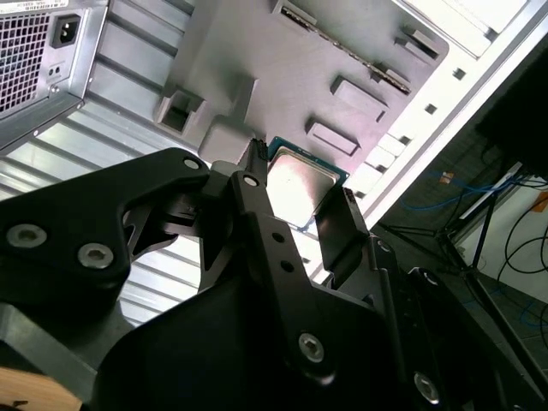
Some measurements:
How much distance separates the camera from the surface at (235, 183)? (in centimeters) Estimated at 11.0cm.
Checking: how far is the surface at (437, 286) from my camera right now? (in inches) About 4.5in from the camera.
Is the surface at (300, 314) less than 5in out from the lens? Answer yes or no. yes
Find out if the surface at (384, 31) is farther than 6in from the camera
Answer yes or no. yes
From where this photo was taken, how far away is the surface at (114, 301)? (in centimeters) Somewhere near 6.8cm.
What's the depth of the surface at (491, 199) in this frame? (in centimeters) That's 118.5cm.
